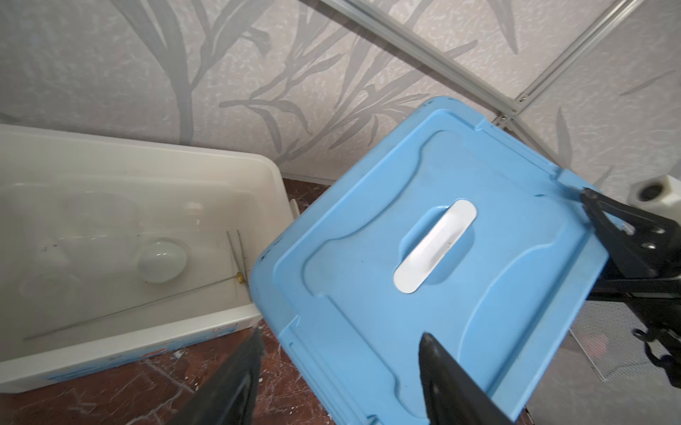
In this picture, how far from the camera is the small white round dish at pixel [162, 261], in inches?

15.5 inches.

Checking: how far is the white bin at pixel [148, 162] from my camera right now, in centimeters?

31.5 centimeters.

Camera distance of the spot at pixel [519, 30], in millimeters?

545 millimeters.

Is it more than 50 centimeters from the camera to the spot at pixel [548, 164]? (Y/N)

N.

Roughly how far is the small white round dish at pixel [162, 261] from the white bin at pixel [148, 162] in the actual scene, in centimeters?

16.4 centimeters.

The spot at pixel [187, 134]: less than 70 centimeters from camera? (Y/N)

Y.

